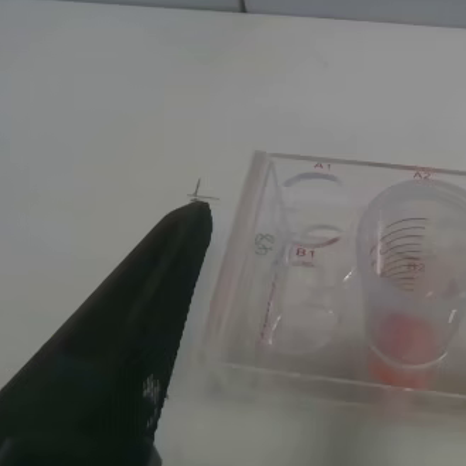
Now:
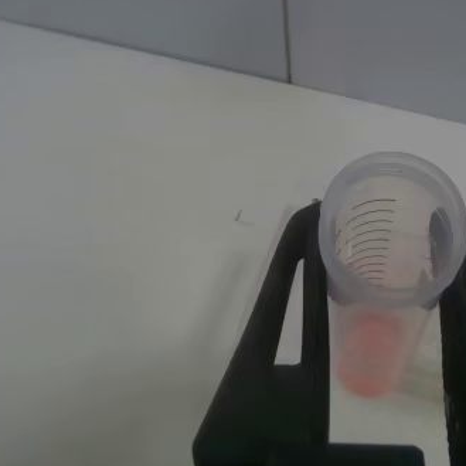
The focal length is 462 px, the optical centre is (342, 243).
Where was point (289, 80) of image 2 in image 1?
[243, 8]
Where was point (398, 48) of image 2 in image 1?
out of view
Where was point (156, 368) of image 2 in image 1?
hidden
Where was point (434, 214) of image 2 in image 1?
moved
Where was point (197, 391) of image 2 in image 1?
[164, 456]
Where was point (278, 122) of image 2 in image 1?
[234, 58]
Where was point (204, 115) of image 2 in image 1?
[133, 63]
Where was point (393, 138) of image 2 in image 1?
[391, 57]
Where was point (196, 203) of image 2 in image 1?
[133, 180]
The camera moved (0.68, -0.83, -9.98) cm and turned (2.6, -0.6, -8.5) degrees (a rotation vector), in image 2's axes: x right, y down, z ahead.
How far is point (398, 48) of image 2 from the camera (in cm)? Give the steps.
Match in image 1: out of view, so can't triangulate
Depth by eye ≈ 37.1 cm
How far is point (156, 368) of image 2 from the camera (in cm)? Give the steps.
Match in image 1: hidden, so can't triangulate
Depth by eye ≈ 28.5 cm
